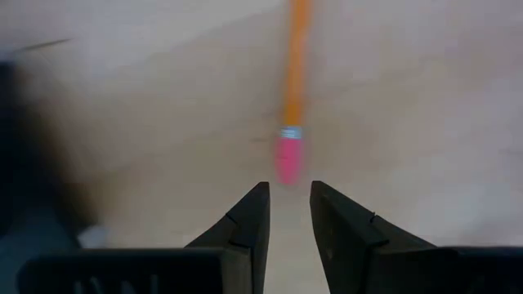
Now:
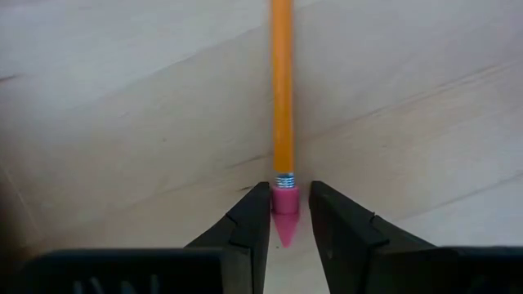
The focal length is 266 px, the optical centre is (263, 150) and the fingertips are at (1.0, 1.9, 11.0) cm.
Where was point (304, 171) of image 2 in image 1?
[309, 125]
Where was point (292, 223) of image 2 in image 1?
[296, 165]
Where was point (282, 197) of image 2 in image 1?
[291, 144]
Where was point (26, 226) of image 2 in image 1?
[77, 166]
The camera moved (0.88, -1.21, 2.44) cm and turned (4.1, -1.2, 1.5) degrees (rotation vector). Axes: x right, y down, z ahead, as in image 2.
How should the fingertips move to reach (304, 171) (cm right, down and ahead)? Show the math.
Match in image 1: (309, 125)
Lens distortion: small
With the camera's turn undone = (309, 125) rotated by (-4.1, 1.2, -1.5) degrees = (314, 143)
Disparity in y = 143 - 171 = -28 px
Pixels from centre = 143 - 150 = -7 px
Depth = (focal length × move down - pixels from centre × move ahead) / disparity = (266 × (-1.21) - (-7) × 2.44) / (-28) = (-321.86 - (-17.08)) / (-28) = -304.78 / (-28) = 10.9 cm
Right of the camera = (x - centre x) × depth / focal length = (304 - 263) × 10.9 / 266 = 1.7 cm
Down from the camera = (y - centre y) × depth / focal length = (171 - 150) × 10.9 / 266 = 0.9 cm
Offset = (right, down, depth) - fingertips = (1.7, 0.9, 10.9) - (1.0, 1.9, 11.0) = (0.7, -1.0, -0.1) cm
Is that point where the fingertips would close? maybe
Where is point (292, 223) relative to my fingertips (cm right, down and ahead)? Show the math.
Match in image 1: (296, 165)
Lens distortion: small
With the camera's turn undone = (296, 165) rotated by (-4.1, 1.2, -1.5) degrees = (303, 183)
Disparity in y = 183 - 223 = -40 px
Pixels from centre = 183 - 150 = 33 px
Depth = (focal length × move down - pixels from centre × move ahead) / disparity = (266 × (-1.21) - 33 × 2.44) / (-40) = (-321.86 - 80.52) / (-40) = -402.38 / (-40) = 10.1 cm
Right of the camera = (x - centre x) × depth / focal length = (292 - 263) × 10.1 / 266 = 1.1 cm
Down from the camera = (y - centre y) × depth / focal length = (223 - 150) × 10.1 / 266 = 2.8 cm
Offset = (right, down, depth) - fingertips = (1.1, 2.8, 10.1) - (1.0, 1.9, 11.0) = (0.1, 0.9, -0.9) cm
Is that point where the fingertips would close? yes
